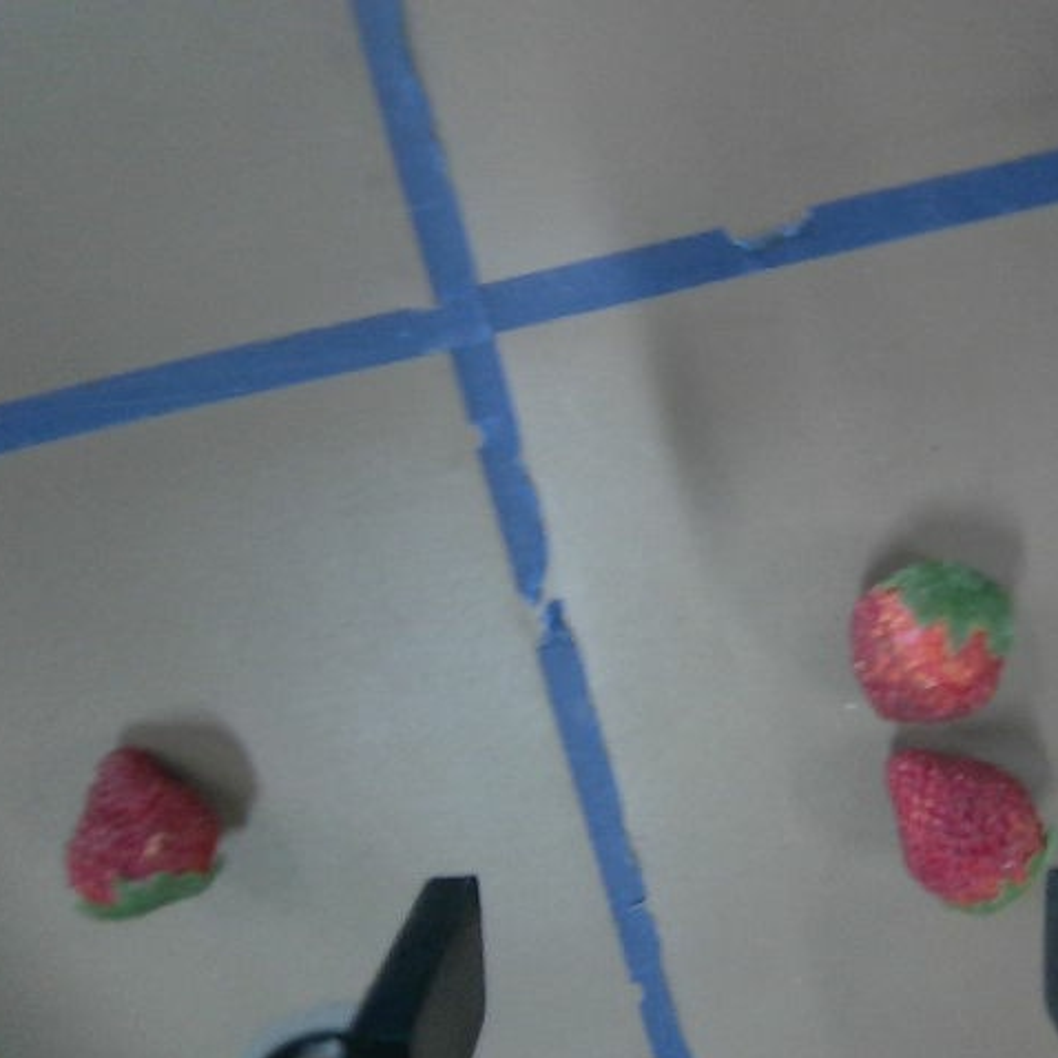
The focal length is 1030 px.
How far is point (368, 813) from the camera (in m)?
0.242
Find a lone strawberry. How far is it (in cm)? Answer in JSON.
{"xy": [142, 837], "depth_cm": 21.9}
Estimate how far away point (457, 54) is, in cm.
18.8
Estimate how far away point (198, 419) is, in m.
0.210
